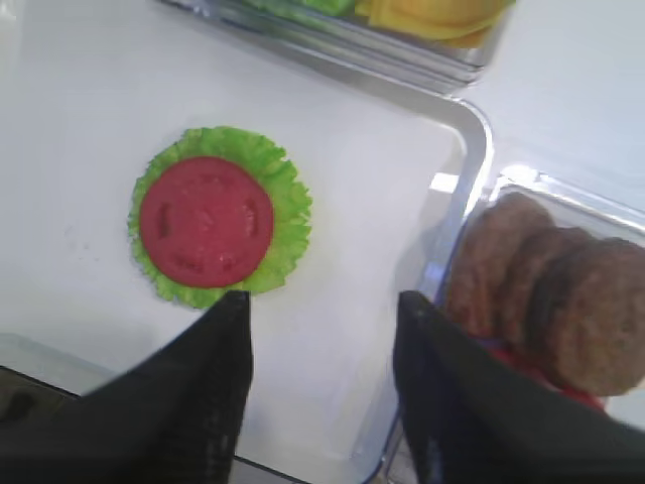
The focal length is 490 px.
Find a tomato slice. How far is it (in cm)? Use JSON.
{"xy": [207, 214], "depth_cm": 30.6}
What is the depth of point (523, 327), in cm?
27.7
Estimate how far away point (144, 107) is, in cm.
33.5
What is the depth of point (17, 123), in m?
0.34
